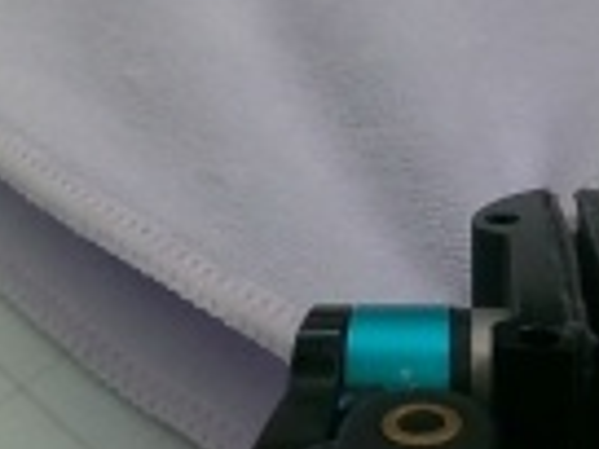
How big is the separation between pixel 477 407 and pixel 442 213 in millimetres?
99

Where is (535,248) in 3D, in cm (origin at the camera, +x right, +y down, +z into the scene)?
(2.5, 0.3, 9.7)

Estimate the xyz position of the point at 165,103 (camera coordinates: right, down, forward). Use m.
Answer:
(-0.025, -0.024, 0.195)

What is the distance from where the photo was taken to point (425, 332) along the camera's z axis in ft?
0.282

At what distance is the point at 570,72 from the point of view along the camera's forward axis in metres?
0.198

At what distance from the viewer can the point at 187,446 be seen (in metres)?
0.153

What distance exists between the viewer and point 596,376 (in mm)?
83

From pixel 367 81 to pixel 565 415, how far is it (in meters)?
0.122

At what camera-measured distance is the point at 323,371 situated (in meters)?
0.086

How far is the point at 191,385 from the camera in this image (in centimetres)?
15.8

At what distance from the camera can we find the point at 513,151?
180 mm

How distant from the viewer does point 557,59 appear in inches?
7.92

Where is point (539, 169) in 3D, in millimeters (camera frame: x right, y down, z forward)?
(46, -10, 177)

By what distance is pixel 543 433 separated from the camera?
7.9cm
